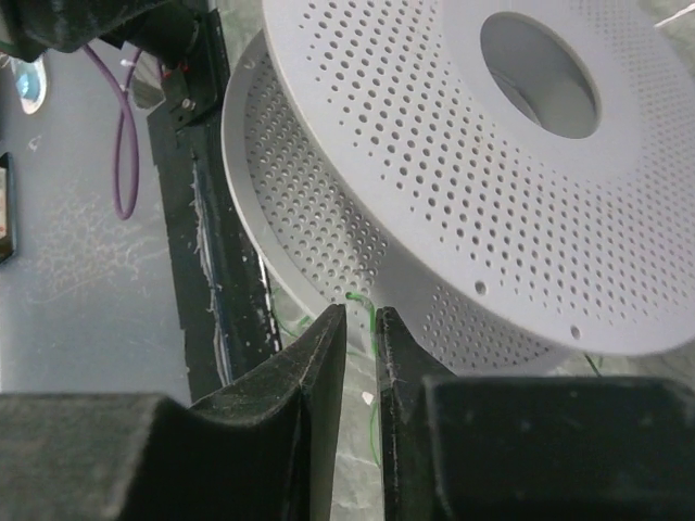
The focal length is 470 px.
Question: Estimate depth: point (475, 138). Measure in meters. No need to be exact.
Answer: 0.13 m

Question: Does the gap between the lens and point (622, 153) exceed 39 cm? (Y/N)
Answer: N

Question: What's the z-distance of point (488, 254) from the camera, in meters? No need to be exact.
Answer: 0.12 m

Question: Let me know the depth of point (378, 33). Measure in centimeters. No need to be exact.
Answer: 14 cm

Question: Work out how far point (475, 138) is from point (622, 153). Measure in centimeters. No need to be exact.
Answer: 7 cm

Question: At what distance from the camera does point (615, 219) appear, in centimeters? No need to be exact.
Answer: 14 cm

